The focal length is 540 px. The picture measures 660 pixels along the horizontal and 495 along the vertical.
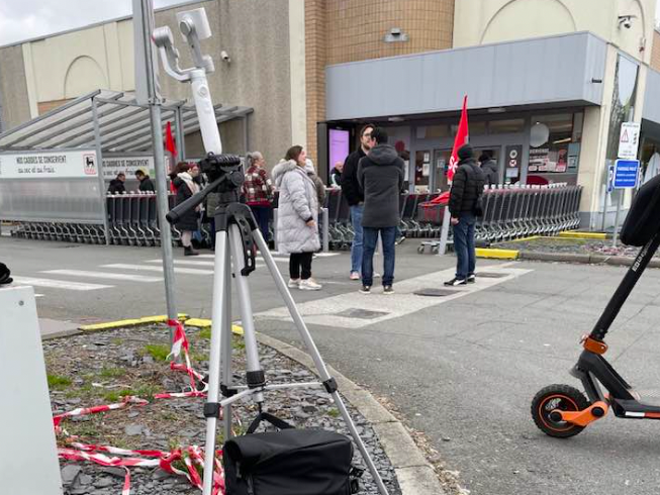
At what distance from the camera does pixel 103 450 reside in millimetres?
2785

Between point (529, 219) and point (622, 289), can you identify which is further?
point (529, 219)

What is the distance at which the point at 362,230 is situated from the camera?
7800 mm

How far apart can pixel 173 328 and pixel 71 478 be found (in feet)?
4.75

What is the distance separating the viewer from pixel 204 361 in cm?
420

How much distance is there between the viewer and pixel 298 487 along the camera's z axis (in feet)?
6.59

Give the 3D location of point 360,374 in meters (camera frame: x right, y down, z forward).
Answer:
(0.24, 1.01, 4.28)

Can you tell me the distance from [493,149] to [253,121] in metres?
8.18

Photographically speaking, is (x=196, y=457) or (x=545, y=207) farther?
(x=545, y=207)

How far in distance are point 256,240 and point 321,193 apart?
685cm

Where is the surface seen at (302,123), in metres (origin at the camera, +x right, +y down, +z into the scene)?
(-0.89, -4.07, 17.64)

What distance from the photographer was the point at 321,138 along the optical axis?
17.5 meters

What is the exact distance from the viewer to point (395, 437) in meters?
3.09

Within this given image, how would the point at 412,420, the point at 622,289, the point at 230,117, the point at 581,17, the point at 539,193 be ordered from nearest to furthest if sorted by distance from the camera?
1. the point at 622,289
2. the point at 412,420
3. the point at 539,193
4. the point at 581,17
5. the point at 230,117

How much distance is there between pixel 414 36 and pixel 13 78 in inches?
792

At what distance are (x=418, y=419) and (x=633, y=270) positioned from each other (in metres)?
1.57

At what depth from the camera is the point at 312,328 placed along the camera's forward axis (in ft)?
18.3

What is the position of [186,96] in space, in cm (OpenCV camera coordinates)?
(-531, -559, 1986)

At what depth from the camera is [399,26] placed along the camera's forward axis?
1615 cm

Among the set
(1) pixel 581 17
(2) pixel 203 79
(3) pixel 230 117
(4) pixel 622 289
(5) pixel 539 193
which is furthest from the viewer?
(3) pixel 230 117

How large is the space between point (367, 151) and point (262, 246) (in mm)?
5368

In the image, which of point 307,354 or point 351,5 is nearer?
point 307,354

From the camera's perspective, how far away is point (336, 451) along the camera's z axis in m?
2.12
